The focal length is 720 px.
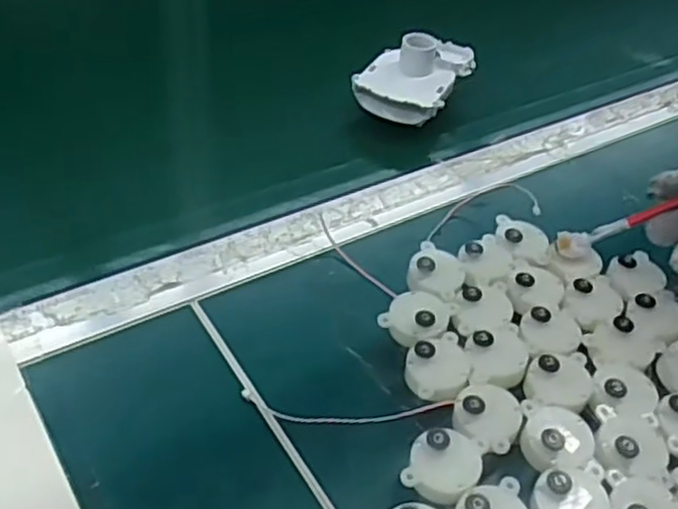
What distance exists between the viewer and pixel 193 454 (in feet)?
1.146

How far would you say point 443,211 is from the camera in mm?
491

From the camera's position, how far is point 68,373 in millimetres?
375

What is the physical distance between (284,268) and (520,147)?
0.743ft

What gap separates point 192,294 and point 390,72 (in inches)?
10.05

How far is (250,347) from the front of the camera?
1.307 feet

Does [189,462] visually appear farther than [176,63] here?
No

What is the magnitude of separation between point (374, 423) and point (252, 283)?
11.7cm

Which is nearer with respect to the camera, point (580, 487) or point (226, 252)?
point (580, 487)

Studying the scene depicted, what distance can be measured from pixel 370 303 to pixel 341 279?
26 mm

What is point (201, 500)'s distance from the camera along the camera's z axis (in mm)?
334

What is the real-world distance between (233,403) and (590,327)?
19.6 cm

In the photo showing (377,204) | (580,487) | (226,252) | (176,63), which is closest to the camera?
(580,487)

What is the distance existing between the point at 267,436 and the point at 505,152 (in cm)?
30.5

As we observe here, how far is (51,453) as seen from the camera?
340 mm

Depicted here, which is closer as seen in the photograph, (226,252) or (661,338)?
(661,338)

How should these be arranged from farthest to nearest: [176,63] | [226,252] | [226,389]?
1. [176,63]
2. [226,252]
3. [226,389]

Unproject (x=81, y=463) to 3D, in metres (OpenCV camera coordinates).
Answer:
(-0.122, 0.099, 0.339)

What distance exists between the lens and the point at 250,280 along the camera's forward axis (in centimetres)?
43.5

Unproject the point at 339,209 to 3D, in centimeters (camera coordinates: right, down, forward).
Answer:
(0.1, -3.0, 48.6)

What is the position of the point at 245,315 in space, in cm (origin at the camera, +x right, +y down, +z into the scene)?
(-5.4, 3.5, 41.4)

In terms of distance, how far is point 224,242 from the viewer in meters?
0.453

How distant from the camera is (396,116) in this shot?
0.549m
